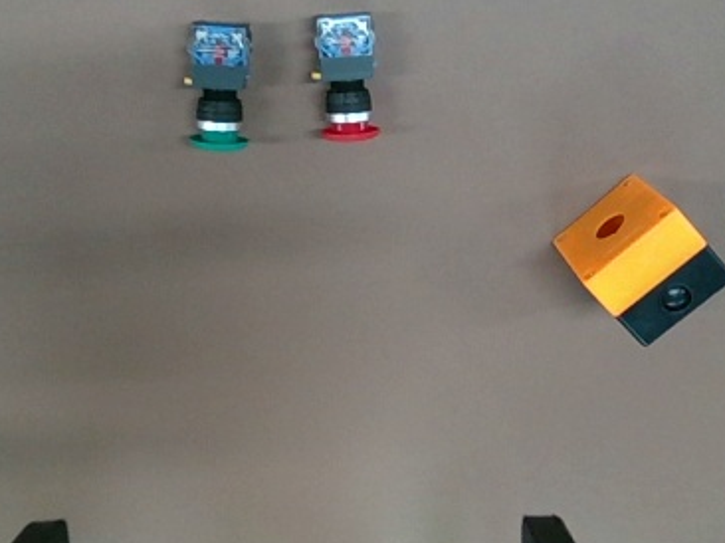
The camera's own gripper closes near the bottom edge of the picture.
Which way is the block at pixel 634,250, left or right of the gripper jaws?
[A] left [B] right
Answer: B
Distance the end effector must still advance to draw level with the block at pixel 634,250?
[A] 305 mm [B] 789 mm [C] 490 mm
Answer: A
